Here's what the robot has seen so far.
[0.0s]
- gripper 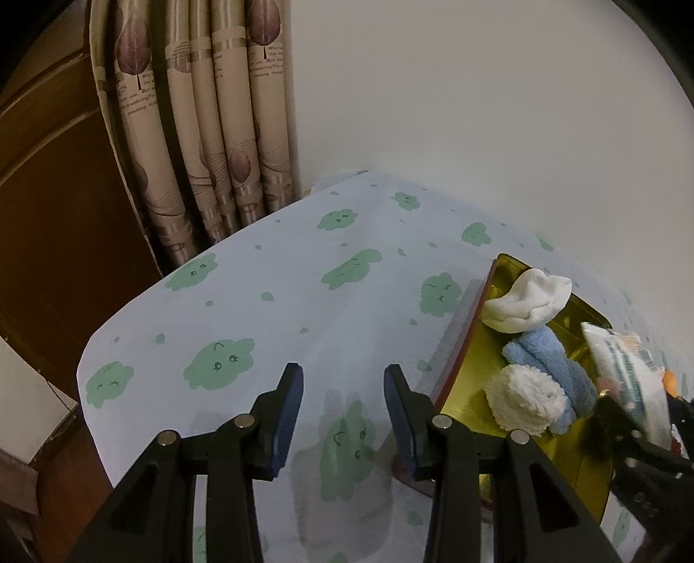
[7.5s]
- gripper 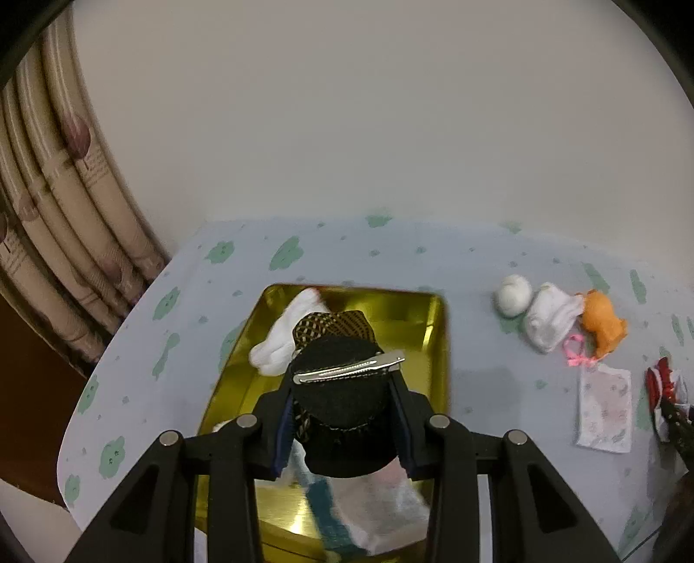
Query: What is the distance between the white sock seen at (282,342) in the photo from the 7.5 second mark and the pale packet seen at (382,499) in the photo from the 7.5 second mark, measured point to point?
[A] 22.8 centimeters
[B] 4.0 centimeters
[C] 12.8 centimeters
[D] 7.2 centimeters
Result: [C] 12.8 centimeters
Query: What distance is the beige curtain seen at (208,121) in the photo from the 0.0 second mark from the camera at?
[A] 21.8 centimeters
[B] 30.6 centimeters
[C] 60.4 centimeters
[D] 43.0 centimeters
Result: [D] 43.0 centimeters
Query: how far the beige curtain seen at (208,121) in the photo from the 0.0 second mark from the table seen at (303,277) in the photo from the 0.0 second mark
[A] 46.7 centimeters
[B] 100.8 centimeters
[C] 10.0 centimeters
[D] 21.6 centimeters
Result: [A] 46.7 centimeters
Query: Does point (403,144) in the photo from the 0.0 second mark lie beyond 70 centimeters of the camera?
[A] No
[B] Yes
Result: [A] No
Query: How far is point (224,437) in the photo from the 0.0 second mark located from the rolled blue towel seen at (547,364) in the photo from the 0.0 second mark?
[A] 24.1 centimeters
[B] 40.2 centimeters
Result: [A] 24.1 centimeters
